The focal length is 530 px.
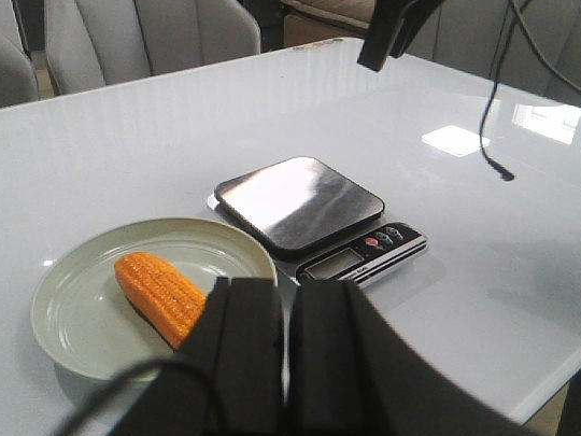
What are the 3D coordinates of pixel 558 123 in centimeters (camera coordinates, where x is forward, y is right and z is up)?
(80.5, 40.9, 14.5)

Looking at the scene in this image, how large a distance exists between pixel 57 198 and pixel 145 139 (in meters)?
0.168

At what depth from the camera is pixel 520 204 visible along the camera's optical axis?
2.018ft

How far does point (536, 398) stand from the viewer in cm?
39.8

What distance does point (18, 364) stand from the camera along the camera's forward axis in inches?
16.13

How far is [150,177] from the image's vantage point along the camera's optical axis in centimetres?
65.2

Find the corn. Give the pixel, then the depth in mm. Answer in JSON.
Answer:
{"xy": [159, 296], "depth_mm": 413}

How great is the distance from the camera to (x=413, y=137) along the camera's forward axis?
0.757 m

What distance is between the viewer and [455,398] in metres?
0.071

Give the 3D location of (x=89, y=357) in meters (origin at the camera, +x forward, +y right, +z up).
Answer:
(0.404, -0.151, -0.105)

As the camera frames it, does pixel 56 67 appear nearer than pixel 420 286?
No

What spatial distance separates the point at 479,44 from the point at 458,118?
41.5cm

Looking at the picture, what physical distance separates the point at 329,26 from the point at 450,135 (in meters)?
1.218

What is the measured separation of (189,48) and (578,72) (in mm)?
840

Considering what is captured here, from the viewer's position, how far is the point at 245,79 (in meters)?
0.941

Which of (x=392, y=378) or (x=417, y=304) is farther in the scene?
(x=417, y=304)

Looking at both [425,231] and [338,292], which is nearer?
[338,292]

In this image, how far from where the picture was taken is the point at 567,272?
51.6 cm
